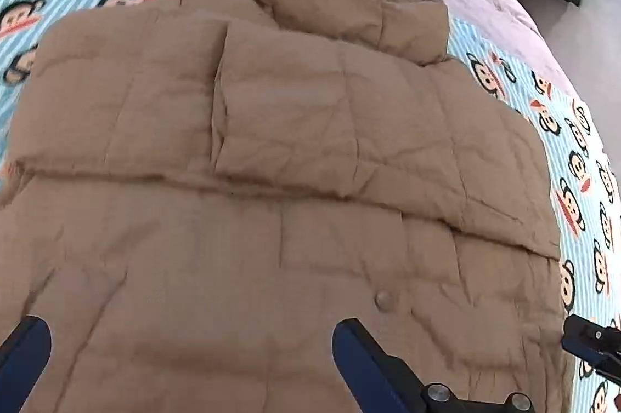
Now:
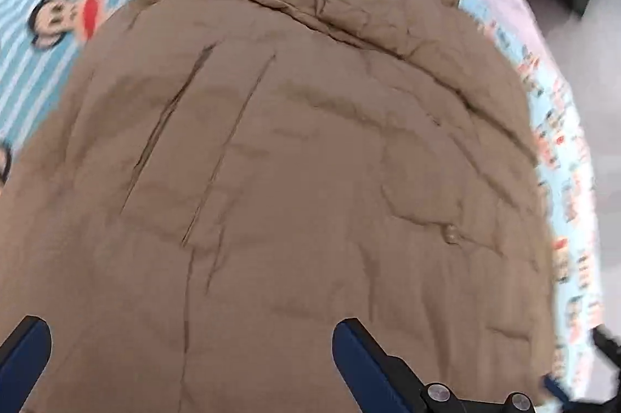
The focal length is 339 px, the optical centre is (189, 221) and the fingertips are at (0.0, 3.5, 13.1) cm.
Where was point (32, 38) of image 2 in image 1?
out of view
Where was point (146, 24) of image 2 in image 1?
out of view
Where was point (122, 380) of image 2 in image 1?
out of view
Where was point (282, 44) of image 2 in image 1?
[141, 249]
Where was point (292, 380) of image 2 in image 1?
out of view
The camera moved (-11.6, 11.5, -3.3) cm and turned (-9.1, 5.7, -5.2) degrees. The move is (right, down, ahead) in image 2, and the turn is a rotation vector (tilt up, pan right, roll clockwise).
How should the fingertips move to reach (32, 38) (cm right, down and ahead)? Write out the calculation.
Match in image 1: out of view, so can't triangulate
Depth ≈ 21.4 cm
Right of the camera ≈ -12.2 cm
Down from the camera ≈ -14.2 cm
Offset = (right, down, depth) - fingertips = (-12.2, -14.2, 21.4) - (0.0, 3.5, 13.1) = (-12.2, -17.7, 8.3) cm
Is that point where the fingertips would close? no
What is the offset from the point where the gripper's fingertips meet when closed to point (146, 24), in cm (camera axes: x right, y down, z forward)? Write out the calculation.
Match in image 1: out of view, so can't triangulate
Depth ≈ 20.3 cm
Right of the camera ≈ -3.0 cm
Down from the camera ≈ -13.5 cm
Offset = (right, down, depth) - fingertips = (-3.0, -13.5, 20.3) - (0.0, 3.5, 13.1) = (-3.0, -17.0, 7.2) cm
Is that point where the fingertips would close? no
